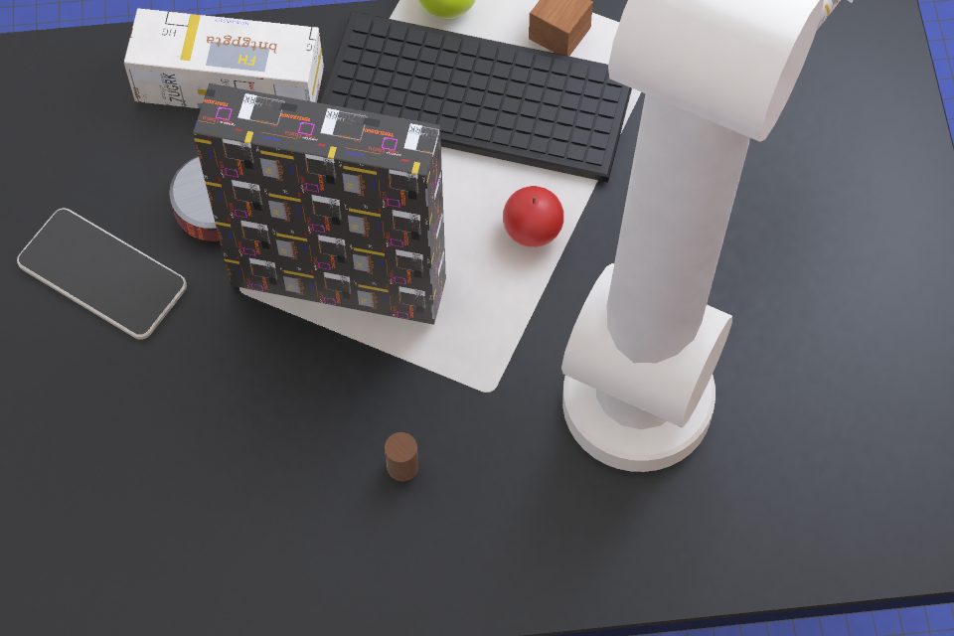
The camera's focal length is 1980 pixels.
Work out how far the cylinder @ x=401, y=456 is from the camera's viewpoint.
179 centimetres
How far from the camera would you say the box @ x=325, y=202 is?
173 centimetres
Measure how far the box @ x=325, y=202 and the surface at x=332, y=133 are from each other.
8 centimetres
Give me the depth of the block @ x=559, y=24.
200 centimetres
